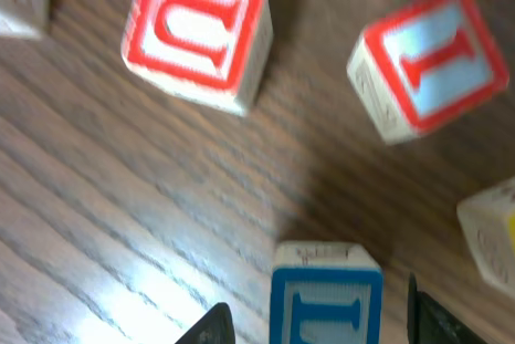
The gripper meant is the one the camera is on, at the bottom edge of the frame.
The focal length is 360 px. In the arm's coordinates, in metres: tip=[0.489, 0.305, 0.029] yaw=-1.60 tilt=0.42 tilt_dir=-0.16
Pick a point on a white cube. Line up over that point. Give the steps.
White cube: pixel (13, 18)
Going straight down, the gripper lands at: (310, 329)
Offset right in the picture ~ -0.087 m
Offset up in the picture ~ 0.087 m
Picture right, in the arm's axes = (cos(yaw), sin(yaw)) = (cos(-1.60), sin(-1.60)) = (-0.029, -1.000)
Picture up, in the arm's axes = (-sin(yaw), cos(yaw)) = (1.000, -0.029)
Move = offset right * picture right + offset up * picture up = -0.087 * (-0.029, -1.000) + 0.087 * (1.000, -0.029) = (0.090, 0.084) m
Goal = tip + move = (0.489, 0.305) + (0.090, 0.084) = (0.579, 0.389) m
Length of the move = sqrt(0.090**2 + 0.084**2) = 0.123 m
Already lined up (within 0.02 m)? 0.123 >= 0.02, so no
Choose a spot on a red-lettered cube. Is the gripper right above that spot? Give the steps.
Red-lettered cube: pixel (427, 70)
Going straight down, the gripper lands at: (310, 329)
Offset right in the picture ~ 0.030 m
Offset up in the picture ~ 0.068 m
Picture right, in the arm's axes = (cos(yaw), sin(yaw)) = (cos(-1.60), sin(-1.60)) = (-0.029, -1.000)
Picture up, in the arm's axes = (-sin(yaw), cos(yaw)) = (1.000, -0.029)
Move = offset right * picture right + offset up * picture up = 0.030 * (-0.029, -1.000) + 0.068 * (1.000, -0.029) = (0.067, -0.032) m
Goal = tip + move = (0.489, 0.305) + (0.067, -0.032) = (0.556, 0.273) m
Length of the move = sqrt(0.067**2 + (-0.032)**2) = 0.074 m
Lined up (within 0.02 m)? 0.074 >= 0.02, so no
